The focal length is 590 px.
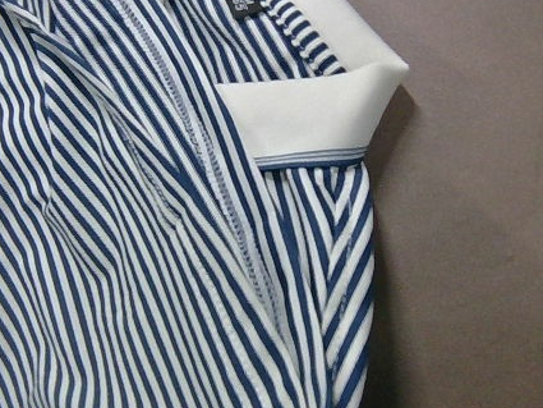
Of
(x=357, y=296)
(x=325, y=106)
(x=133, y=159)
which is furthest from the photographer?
(x=133, y=159)

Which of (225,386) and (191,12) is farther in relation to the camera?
(191,12)

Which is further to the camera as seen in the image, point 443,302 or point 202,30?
point 202,30

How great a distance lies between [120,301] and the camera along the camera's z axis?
25.7 cm

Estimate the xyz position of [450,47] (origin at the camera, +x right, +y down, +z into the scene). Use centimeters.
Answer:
(7.4, -6.4, 24.3)

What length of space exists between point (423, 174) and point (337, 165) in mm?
34

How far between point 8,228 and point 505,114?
22.8 centimetres

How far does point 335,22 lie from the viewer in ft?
0.832

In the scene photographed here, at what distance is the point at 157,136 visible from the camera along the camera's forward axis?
0.260 m

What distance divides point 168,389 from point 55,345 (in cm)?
6.1

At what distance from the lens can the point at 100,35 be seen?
285 mm

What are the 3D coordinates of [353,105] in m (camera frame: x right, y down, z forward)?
(0.033, -0.040, 0.239)

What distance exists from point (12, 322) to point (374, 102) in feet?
0.629

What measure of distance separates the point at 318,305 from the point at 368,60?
3.98 inches

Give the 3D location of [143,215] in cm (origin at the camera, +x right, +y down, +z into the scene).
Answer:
(-5.6, 0.5, 26.0)

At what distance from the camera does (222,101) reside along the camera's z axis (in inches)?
10.05

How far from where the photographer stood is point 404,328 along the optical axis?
22.7 centimetres

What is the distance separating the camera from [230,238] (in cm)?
23.8

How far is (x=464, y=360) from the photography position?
0.720ft

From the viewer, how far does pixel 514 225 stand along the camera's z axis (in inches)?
8.79

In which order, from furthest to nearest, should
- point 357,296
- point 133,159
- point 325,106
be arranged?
1. point 133,159
2. point 325,106
3. point 357,296

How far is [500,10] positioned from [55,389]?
0.246 m

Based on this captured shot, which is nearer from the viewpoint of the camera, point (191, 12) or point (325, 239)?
point (325, 239)
